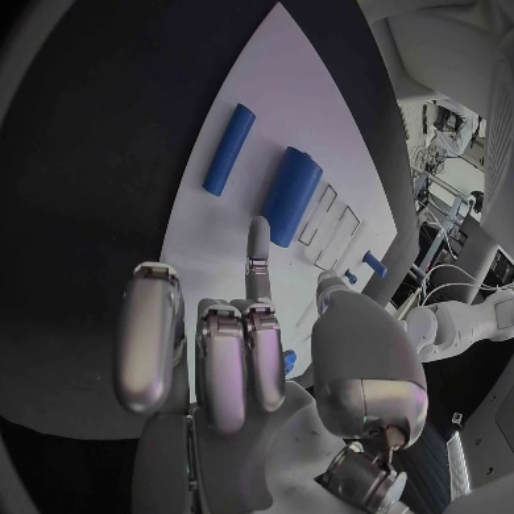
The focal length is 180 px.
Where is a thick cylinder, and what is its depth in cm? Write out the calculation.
Position in the image: (293, 193)
Edges: (269, 189), (308, 206)
Apparent size = √((308 − 269)² + (206 − 189)²) = 43 px
Actual size ≈ 3.1 cm
Depth = focal length × actual size ÷ apparent size = 180 × 3.1 ÷ 43 = 13.0 cm
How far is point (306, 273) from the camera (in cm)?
23.1
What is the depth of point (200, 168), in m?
0.10
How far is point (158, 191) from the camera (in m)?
0.10
